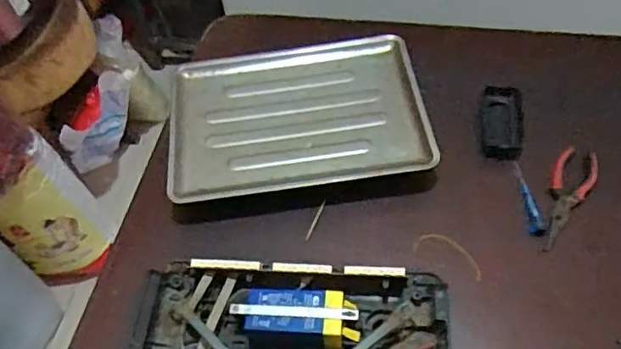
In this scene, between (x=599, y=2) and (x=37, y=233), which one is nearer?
(x=37, y=233)

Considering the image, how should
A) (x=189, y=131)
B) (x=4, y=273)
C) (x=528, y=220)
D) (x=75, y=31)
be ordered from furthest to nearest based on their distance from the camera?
(x=75, y=31), (x=4, y=273), (x=189, y=131), (x=528, y=220)

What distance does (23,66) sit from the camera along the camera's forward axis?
1.32 metres

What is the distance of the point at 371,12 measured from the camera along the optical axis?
153.9cm

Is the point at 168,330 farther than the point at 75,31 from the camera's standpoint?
No

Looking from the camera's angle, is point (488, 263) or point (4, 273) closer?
point (488, 263)

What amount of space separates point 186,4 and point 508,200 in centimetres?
148.3

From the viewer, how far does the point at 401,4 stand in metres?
1.58

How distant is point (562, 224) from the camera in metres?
0.68

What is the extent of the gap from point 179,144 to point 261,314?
0.28m

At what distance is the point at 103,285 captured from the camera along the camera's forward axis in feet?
2.25

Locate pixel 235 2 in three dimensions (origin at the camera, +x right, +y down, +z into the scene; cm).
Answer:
(-18.7, -43.0, 142.3)

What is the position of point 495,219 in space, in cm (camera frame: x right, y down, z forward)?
(22.9, 5.6, 70.7)

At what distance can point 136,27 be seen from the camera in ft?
6.78

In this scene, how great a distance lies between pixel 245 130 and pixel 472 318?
37.7cm

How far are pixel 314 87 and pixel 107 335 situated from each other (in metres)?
0.43

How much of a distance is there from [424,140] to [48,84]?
1.03 meters

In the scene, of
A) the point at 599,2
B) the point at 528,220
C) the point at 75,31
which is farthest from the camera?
the point at 599,2

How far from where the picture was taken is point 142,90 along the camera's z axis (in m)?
1.73

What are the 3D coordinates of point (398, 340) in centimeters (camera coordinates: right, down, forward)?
(9.3, 17.5, 60.2)

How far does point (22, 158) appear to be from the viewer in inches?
47.12

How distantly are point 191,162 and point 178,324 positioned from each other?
0.22m

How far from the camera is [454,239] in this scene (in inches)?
27.35
